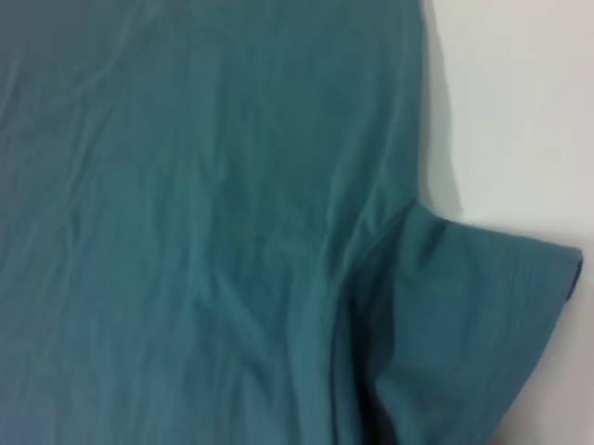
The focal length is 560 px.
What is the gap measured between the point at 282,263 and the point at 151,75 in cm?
21.0

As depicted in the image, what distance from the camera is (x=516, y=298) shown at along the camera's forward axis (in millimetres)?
214

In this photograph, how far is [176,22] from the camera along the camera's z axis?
41.7 centimetres

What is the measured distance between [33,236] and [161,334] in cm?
16.2

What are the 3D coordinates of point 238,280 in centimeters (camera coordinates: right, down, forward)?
(-3.3, 2.8, 28.3)

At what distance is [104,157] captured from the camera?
1.298 ft

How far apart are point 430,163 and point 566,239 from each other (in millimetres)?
67

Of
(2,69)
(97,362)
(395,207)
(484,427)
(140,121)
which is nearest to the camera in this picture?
(484,427)

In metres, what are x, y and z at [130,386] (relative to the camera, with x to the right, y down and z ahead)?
(-0.089, 0.084, 0.293)

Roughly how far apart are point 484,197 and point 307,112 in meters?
0.112

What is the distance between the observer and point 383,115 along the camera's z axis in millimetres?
276

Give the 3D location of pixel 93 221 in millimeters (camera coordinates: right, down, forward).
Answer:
(-137, -2, 371)

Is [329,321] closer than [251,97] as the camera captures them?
Yes

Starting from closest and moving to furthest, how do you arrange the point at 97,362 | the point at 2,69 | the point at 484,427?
1. the point at 484,427
2. the point at 97,362
3. the point at 2,69

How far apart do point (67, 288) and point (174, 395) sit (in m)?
0.125

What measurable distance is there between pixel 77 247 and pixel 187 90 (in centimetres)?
12.6

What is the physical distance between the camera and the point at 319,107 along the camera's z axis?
0.303m

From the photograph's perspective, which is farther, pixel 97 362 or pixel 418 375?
pixel 97 362

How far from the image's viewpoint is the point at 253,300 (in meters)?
0.272

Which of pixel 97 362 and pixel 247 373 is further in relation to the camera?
pixel 97 362

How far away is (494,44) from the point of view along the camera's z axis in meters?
0.266

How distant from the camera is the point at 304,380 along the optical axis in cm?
23.3

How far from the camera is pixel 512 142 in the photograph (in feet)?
0.792
